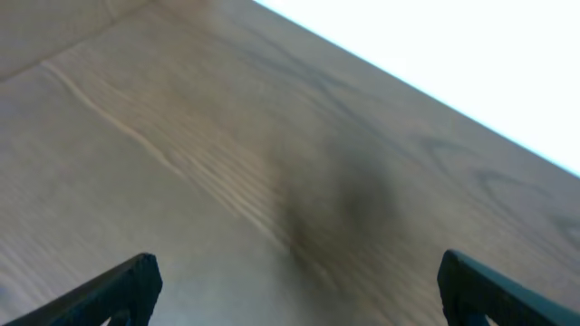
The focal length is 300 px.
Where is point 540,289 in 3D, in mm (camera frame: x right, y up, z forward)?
(297, -150, 348)

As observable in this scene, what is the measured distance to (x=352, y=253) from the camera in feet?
1.119

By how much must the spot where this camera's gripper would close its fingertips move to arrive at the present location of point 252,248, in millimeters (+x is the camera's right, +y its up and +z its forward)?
(-44, -61, 234)

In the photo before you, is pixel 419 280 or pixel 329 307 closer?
pixel 329 307

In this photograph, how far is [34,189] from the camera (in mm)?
329

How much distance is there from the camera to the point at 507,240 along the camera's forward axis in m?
0.377

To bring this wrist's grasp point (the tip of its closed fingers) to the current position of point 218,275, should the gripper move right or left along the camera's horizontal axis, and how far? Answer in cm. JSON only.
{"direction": "left", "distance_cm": 7.6}

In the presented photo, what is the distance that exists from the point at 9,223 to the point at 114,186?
0.103 m

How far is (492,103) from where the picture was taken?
17.53 inches

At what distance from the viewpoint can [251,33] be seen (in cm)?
52.0

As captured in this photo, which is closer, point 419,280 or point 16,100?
point 419,280

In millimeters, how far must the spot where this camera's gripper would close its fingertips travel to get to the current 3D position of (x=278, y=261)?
242

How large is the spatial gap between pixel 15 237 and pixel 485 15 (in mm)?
601

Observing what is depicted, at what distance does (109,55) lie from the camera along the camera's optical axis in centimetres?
44.9

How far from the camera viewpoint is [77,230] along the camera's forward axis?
0.313 m

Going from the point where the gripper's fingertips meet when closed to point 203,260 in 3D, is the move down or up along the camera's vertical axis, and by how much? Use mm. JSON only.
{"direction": "down", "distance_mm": 70}

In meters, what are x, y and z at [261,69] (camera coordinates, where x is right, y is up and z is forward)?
(-0.050, 0.153, 0.477)

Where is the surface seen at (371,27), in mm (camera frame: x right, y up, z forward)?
(127, 220, 473)

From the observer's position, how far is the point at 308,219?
13.97 inches

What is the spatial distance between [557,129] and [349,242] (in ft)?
1.151

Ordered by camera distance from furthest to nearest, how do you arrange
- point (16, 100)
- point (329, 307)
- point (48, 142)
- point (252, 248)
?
point (16, 100) > point (48, 142) > point (252, 248) > point (329, 307)

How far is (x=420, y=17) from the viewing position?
1.374 feet

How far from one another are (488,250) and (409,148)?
6.46 inches

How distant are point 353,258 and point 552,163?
0.373m

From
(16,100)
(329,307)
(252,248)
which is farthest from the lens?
(16,100)

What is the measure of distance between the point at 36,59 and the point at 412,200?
57.0 cm
